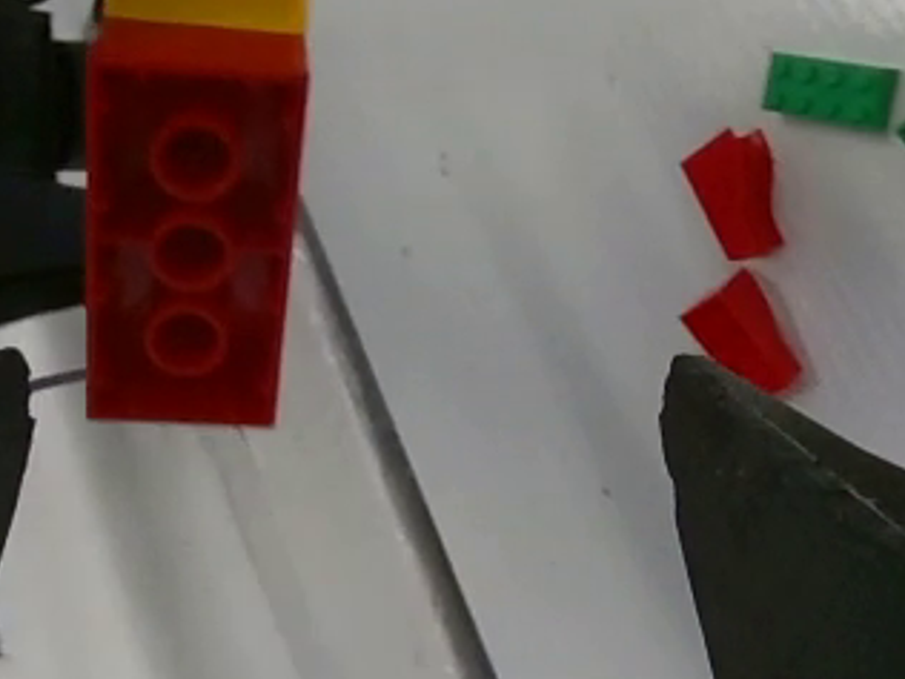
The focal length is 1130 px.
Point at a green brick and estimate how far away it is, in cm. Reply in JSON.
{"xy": [823, 90], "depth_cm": 28.8}
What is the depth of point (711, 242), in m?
0.327
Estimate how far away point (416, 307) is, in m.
0.435
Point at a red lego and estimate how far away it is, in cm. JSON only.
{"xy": [193, 104], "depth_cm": 16.5}
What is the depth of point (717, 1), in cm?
32.2
